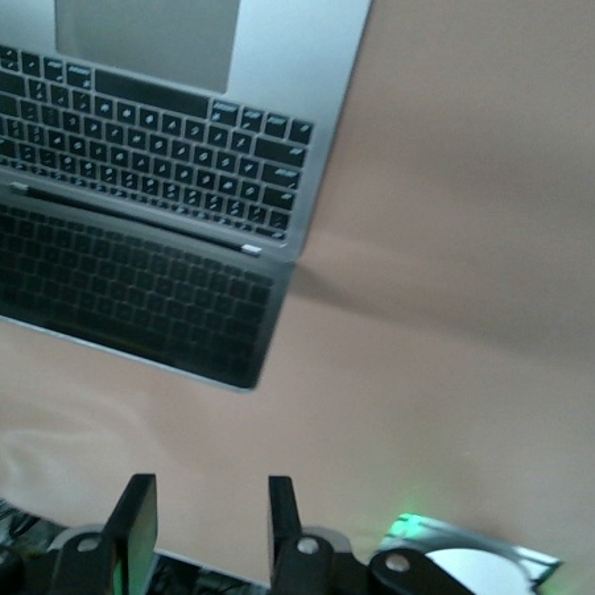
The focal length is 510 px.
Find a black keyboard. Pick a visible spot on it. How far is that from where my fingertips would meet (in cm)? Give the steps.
Where the fingertips would meet: at (213, 504), depth ≈ 16.4 cm
Black keyboard: at (189, 155), depth ≈ 40.9 cm
Ahead = object depth − fingertip depth = 40.9 − 16.4 = 24.5 cm
Right of the fingertips ≈ -3.6 cm
Down from the fingertips ≈ -19.1 cm
Distance = √(ahead² + right² + down²) = √(24.5² + (-3.6)² + (-19.1)²) = 31.3 cm
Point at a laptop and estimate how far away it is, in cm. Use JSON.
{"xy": [155, 135], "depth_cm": 40.5}
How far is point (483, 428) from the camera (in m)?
0.513
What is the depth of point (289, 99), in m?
0.370
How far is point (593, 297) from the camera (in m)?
0.414
